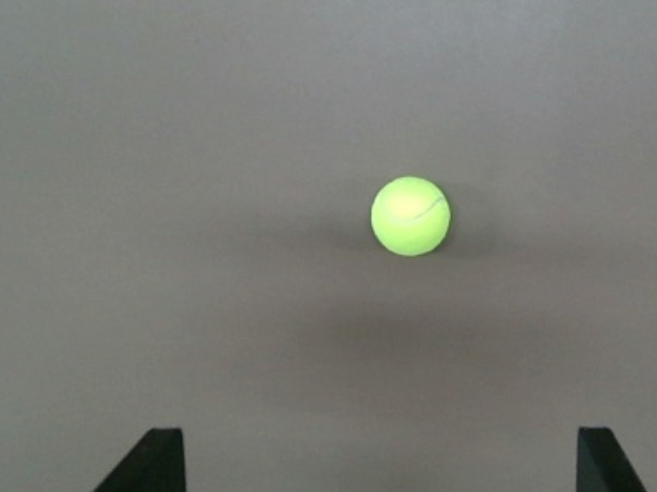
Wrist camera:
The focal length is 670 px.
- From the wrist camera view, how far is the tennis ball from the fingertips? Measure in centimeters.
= 36.9
